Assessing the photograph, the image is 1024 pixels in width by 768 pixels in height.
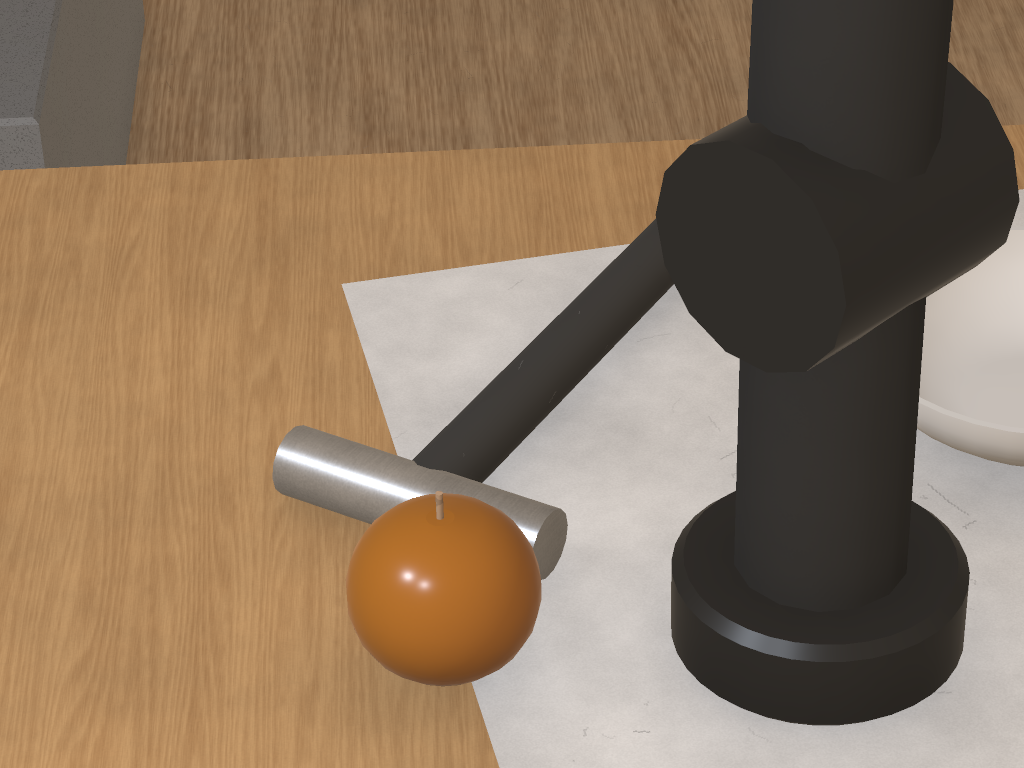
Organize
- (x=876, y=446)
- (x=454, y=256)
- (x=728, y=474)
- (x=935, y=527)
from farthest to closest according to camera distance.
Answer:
(x=454, y=256), (x=728, y=474), (x=935, y=527), (x=876, y=446)

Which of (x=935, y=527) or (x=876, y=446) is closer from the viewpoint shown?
(x=876, y=446)

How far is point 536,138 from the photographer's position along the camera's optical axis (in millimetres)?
2573

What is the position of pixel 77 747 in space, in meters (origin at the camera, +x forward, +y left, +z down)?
(0.928, 0.145, 0.121)

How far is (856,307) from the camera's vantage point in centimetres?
82.7

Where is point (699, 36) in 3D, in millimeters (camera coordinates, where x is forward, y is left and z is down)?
(2734, -185, -342)

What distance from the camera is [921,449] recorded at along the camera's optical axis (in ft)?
3.46

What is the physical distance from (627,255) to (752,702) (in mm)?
259

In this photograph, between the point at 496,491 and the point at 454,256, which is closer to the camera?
the point at 496,491

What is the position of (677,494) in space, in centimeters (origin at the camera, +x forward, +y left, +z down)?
(103.6, -6.2, 4.1)

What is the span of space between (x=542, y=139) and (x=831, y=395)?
5.630 feet

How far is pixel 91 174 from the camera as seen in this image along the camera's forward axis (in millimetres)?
1243

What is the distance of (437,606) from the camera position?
91.0cm

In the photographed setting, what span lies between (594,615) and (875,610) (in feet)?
0.35

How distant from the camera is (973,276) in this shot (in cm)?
111.4

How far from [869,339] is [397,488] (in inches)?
8.43

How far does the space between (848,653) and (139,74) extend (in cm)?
189.0

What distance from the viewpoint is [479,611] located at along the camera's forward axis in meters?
0.91

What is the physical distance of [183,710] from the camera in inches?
37.08

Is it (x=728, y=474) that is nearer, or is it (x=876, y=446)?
(x=876, y=446)

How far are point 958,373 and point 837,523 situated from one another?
20.7 cm

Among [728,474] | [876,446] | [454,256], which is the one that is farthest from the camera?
[454,256]

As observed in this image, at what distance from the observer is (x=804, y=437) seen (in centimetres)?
88.4
